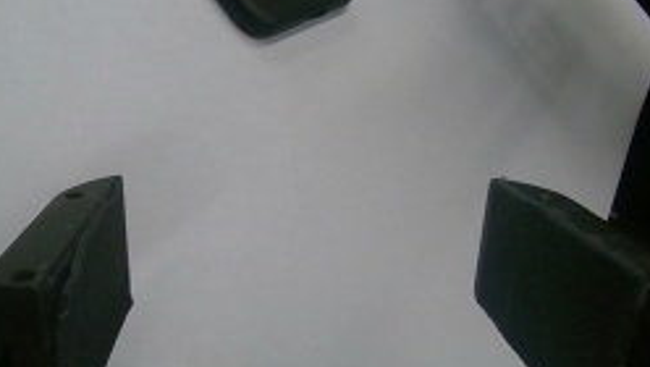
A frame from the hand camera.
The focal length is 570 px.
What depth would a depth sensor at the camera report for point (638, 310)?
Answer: 7.6 centimetres
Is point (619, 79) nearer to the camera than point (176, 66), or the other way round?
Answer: point (176, 66)
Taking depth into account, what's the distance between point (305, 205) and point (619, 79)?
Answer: 32.5 centimetres
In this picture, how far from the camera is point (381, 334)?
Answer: 20.4 centimetres
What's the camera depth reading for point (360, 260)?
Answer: 21.3 centimetres
